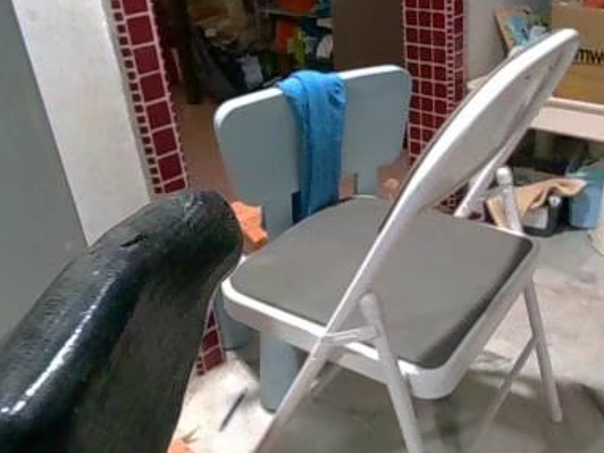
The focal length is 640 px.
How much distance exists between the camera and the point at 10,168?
649 millimetres

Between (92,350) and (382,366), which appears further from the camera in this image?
(382,366)

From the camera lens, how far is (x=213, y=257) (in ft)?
0.305

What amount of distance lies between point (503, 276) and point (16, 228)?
0.636 meters

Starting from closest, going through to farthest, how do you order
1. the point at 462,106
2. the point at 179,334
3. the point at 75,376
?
the point at 75,376 → the point at 179,334 → the point at 462,106

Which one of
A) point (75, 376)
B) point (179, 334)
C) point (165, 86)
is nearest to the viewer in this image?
point (75, 376)

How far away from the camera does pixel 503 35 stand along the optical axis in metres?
1.840

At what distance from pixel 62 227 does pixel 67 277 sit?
66.6 cm

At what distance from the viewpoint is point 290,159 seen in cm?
108.9

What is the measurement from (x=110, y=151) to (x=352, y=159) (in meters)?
0.424

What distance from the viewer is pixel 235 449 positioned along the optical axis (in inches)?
49.24

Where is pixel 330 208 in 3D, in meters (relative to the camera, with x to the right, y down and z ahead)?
(0.053, -0.033, 1.150)

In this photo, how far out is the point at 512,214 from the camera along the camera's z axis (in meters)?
1.038

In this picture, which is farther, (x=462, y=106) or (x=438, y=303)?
(x=438, y=303)

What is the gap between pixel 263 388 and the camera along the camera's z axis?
129.8 centimetres

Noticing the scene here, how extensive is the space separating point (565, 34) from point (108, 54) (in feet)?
2.448

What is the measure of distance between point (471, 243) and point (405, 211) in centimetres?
39.8

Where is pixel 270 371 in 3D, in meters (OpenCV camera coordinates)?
(-0.057, 0.277, 1.263)

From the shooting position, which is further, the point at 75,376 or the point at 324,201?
the point at 324,201

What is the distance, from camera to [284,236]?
106.6cm

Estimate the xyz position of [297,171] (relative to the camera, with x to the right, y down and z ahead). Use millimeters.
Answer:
(-6, -94, 1107)

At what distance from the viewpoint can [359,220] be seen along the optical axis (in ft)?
3.640

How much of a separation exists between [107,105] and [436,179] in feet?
2.317
